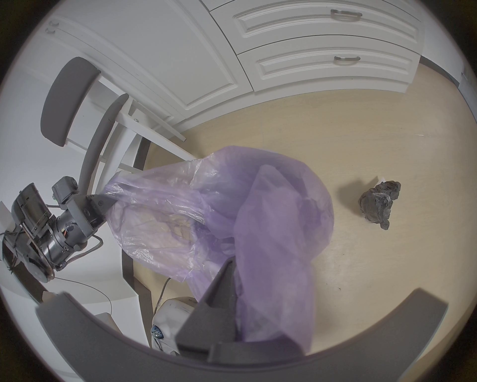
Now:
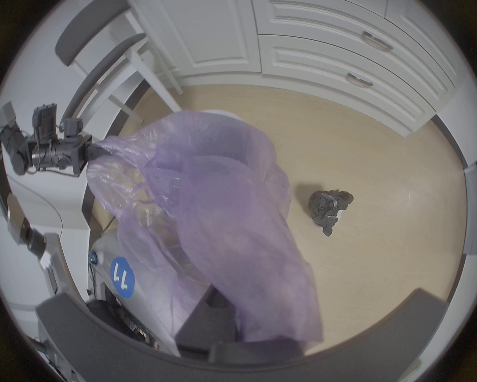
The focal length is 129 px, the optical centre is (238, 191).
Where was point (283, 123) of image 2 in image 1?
[297, 132]
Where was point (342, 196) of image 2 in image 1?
[391, 187]
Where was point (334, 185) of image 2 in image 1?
[370, 175]
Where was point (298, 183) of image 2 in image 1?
[337, 187]
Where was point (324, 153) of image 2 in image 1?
[348, 146]
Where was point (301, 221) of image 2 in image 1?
[356, 224]
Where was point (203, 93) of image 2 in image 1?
[205, 132]
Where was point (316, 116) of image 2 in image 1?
[324, 111]
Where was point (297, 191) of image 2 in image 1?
[339, 196]
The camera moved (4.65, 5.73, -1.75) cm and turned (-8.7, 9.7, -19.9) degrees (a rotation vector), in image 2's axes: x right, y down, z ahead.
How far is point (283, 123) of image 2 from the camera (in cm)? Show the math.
Same point in image 1: (297, 132)
Lens distortion: too large to triangulate
Depth by eye: about 46.4 cm
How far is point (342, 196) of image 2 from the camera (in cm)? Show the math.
Same point in image 1: (391, 187)
Lens distortion: too large to triangulate
Depth by eye: about 24.5 cm
